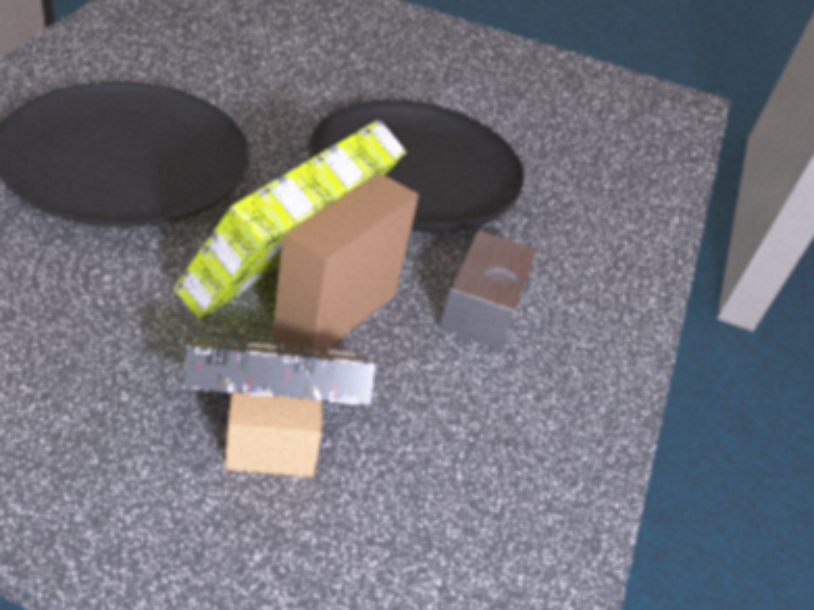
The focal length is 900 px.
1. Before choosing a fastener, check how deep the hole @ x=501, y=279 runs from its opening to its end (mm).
3 millimeters
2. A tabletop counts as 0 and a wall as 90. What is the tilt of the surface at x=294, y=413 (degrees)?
0°
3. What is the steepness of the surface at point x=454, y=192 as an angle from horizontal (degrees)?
0°
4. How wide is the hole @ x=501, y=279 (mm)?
27 millimeters
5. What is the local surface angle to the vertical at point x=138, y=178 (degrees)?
90°
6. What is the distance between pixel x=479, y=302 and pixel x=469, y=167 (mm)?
251 millimeters
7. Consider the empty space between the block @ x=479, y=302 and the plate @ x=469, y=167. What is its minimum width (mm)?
32 millimeters
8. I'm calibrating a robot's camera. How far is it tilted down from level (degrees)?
41°
